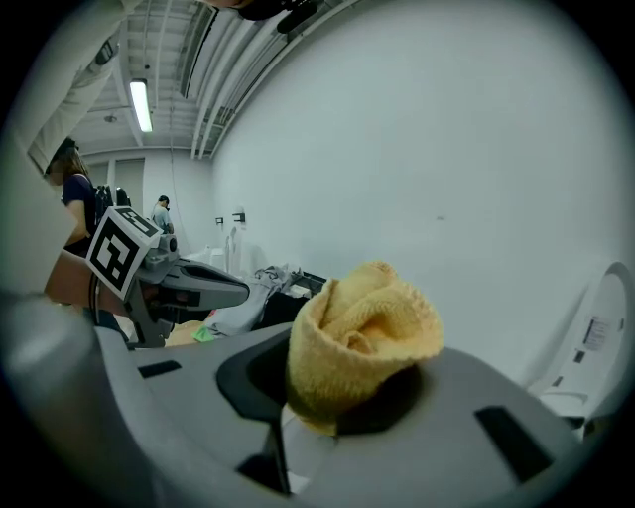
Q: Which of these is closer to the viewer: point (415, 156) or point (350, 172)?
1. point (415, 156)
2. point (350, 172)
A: 1.
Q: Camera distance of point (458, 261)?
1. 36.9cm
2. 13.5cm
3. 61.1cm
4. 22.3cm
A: 1.
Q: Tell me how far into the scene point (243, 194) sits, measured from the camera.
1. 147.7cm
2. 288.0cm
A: 1.
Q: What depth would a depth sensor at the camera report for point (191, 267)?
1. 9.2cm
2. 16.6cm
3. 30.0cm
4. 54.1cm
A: 2.
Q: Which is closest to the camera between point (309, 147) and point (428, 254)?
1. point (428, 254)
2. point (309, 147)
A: 1.
